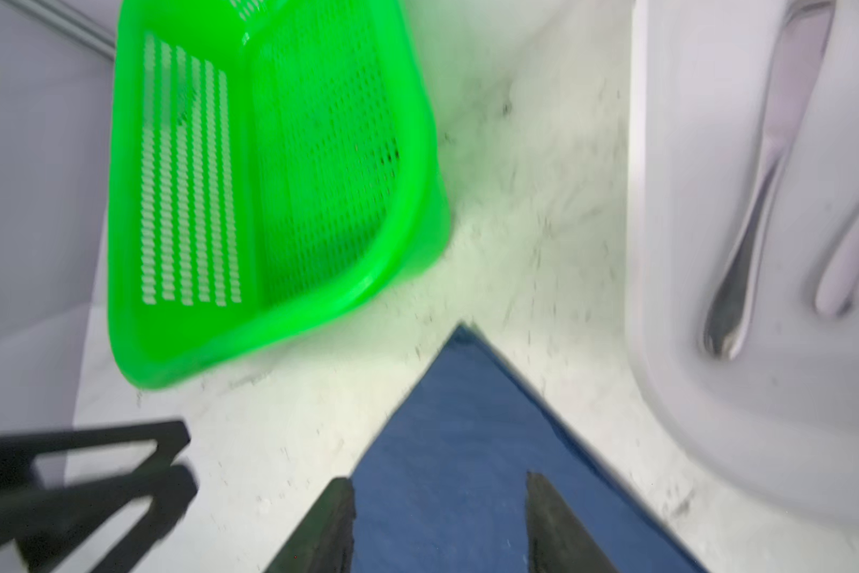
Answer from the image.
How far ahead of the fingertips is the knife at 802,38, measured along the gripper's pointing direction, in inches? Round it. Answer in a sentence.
The along-axis distance from the fingertips to the knife at 802,38 works out to 5 in.

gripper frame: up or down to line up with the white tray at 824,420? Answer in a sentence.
In the gripper frame, pointing straight at the white tray at 824,420 requires the gripper to move down.

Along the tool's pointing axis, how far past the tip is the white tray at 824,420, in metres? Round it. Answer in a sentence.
Only counting the approach direction, the white tray at 824,420 is forward of the fingertip plane by 0.04 m.

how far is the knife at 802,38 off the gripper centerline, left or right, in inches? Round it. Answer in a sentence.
To be in line with the knife at 802,38, the fingertips should slide 7 in to the right.

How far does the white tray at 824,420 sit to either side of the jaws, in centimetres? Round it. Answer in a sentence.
The left/right displacement of the white tray at 824,420 relative to the tool tip is 16 cm to the right.

